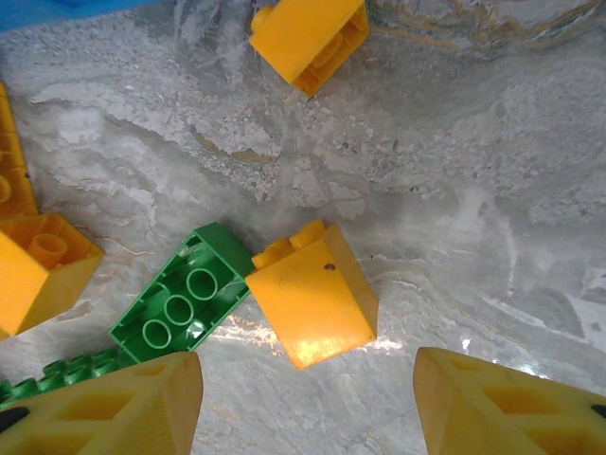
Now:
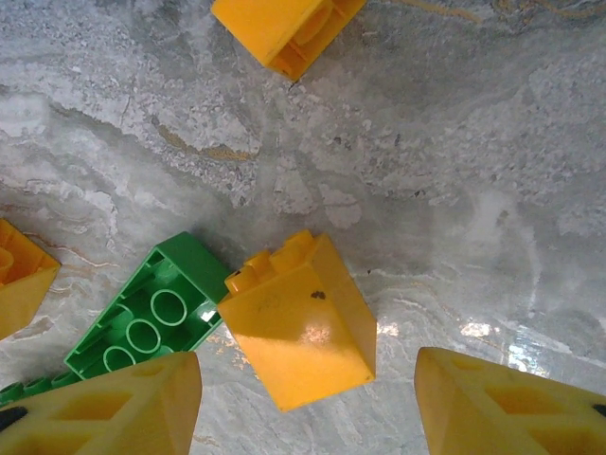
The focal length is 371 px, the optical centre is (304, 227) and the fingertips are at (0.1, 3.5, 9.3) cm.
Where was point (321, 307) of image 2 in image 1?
[332, 277]
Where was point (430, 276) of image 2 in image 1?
[423, 260]
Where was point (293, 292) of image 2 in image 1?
[308, 265]
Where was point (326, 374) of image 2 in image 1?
[336, 336]
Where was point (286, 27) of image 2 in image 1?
[307, 53]
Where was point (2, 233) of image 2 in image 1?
[56, 225]
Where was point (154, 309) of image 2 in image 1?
[189, 286]
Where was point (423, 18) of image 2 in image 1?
[415, 47]
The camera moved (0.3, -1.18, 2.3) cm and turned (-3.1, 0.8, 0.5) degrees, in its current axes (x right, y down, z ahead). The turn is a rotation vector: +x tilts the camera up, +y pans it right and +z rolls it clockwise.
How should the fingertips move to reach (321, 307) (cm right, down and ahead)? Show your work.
Same point in image 1: (332, 277)
Lens distortion: small
Without the rotation = (332, 277) rotated by (3.1, -0.8, -0.5) degrees = (327, 256)
Parallax in y = 256 - 307 = -51 px
Pixels from centre = 256 - 227 = 29 px
Depth = (focal length * move down - pixels from centre * move ahead) / parallax = (371 * (-1.18) - 29 * 2.3) / (-51) = (-437.78 - 66.7) / (-51) = -504.48 / (-51) = 9.9 cm
Right of the camera = (x - centre x) * depth / focal length = (321 - 304) * 9.9 / 371 = 0.5 cm
Down from the camera = (y - centre y) * depth / focal length = (307 - 227) * 9.9 / 371 = 2.1 cm
Offset = (right, down, depth) - fingertips = (0.5, 2.1, 9.9) - (0.1, 3.5, 9.3) = (0.4, -1.4, 0.6) cm
Between the fingers? maybe
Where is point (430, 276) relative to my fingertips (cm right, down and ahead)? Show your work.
Same point in image 1: (423, 260)
Lens distortion: small
Without the rotation = (423, 260) rotated by (3.1, -0.8, -0.5) degrees = (417, 239)
Parallax in y = 239 - 276 = -37 px
Pixels from centre = 239 - 227 = 12 px
Depth = (focal length * move down - pixels from centre * move ahead) / parallax = (371 * (-1.18) - 12 * 2.3) / (-37) = (-437.78 - 27.6) / (-37) = -465.38 / (-37) = 12.6 cm
Right of the camera = (x - centre x) * depth / focal length = (430 - 304) * 12.6 / 371 = 4.3 cm
Down from the camera = (y - centre y) * depth / focal length = (276 - 227) * 12.6 / 371 = 1.7 cm
Offset = (right, down, depth) - fingertips = (4.3, 1.7, 12.6) - (0.1, 3.5, 9.3) = (4.2, -1.8, 3.3) cm
Between the fingers? no
